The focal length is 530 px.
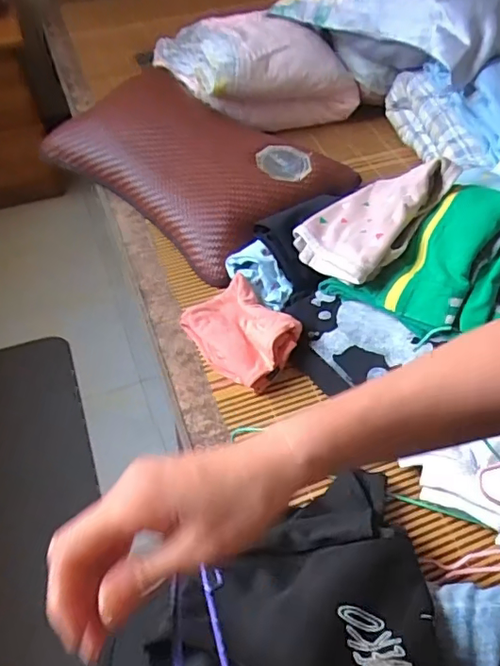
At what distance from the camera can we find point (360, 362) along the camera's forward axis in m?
0.621

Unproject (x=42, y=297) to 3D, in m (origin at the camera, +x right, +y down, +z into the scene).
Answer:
(-0.565, -0.097, 1.459)

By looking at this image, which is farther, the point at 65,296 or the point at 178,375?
the point at 65,296

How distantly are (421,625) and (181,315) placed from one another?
436mm

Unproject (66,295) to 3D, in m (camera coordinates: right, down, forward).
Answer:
(-0.492, -0.100, 1.434)

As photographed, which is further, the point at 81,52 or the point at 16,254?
the point at 16,254

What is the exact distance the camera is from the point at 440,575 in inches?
20.08

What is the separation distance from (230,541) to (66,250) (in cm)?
134.1

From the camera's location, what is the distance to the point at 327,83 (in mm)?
944

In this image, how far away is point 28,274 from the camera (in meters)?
1.484

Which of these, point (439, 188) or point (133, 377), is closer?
point (439, 188)

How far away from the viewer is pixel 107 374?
4.130ft

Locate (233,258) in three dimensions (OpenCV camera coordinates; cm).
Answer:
(-2.3, -10.2, 73.5)

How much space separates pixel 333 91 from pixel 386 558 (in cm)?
79.7

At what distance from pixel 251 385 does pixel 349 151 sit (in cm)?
53.6

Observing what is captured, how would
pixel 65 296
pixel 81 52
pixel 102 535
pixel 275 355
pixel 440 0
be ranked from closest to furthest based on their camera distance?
1. pixel 102 535
2. pixel 275 355
3. pixel 440 0
4. pixel 81 52
5. pixel 65 296

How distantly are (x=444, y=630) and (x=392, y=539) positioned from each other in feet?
0.265

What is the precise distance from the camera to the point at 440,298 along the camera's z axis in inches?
22.35

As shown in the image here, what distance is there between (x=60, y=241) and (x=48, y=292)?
0.473 ft

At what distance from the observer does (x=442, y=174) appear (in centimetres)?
59.3

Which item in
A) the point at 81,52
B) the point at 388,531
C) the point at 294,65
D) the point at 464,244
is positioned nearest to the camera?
the point at 388,531

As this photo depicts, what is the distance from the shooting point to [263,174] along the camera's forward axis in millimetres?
795

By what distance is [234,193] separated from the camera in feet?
2.494
